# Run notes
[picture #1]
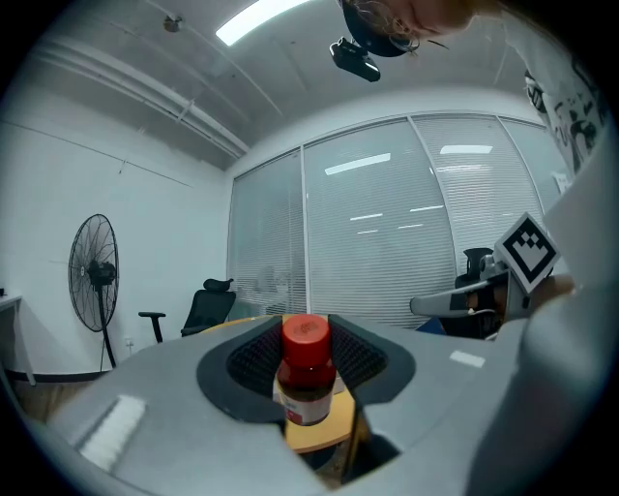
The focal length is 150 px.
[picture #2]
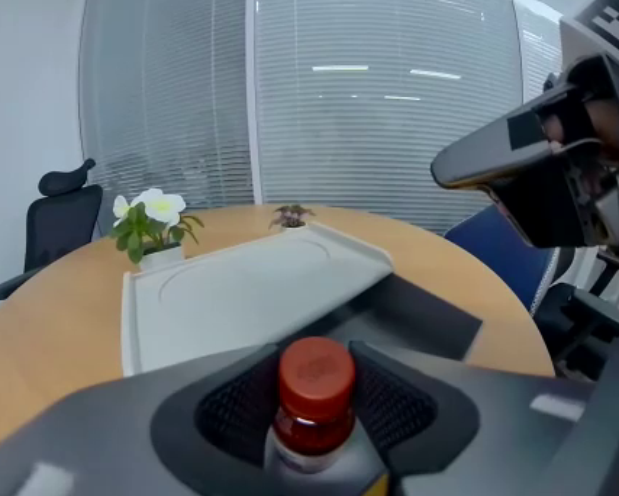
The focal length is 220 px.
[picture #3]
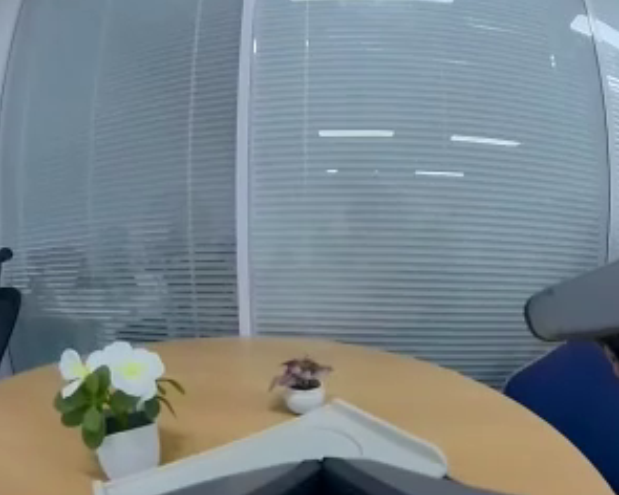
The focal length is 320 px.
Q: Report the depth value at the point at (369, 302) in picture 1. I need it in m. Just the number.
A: 0.97
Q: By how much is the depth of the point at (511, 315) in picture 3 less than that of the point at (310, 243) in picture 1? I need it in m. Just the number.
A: 0.42
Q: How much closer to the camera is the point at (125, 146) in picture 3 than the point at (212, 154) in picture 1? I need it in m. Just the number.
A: 0.83
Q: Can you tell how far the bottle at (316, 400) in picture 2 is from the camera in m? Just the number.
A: 0.08
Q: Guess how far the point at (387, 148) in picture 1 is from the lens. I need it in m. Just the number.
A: 1.03
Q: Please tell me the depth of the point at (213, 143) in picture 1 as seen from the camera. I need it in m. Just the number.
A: 1.50
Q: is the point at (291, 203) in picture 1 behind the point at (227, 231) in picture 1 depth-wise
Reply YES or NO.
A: NO.
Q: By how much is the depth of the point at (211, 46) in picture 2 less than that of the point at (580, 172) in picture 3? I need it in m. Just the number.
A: 0.15
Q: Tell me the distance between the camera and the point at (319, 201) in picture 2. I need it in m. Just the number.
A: 0.87
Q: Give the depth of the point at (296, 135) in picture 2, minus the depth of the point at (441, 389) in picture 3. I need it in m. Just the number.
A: 0.26
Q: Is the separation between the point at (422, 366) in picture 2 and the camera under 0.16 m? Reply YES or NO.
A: YES.
